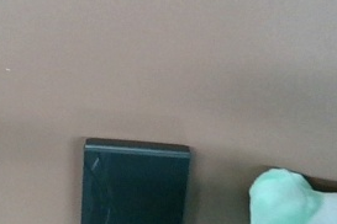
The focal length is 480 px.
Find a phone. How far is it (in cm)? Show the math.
Position in the image: (136, 200)
Edges: (81, 195), (186, 203)
Size in the image = sqrt((186 - 81)^2 + (203 - 195)^2) = 105 px
Actual size ≈ 7.2 cm
Distance from the camera = focal length * actual size / size in the image = 480 * 7.2 / 105 = 32.9 cm
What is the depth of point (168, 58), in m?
0.314
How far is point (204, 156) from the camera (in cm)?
33.2
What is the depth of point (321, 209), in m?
0.270
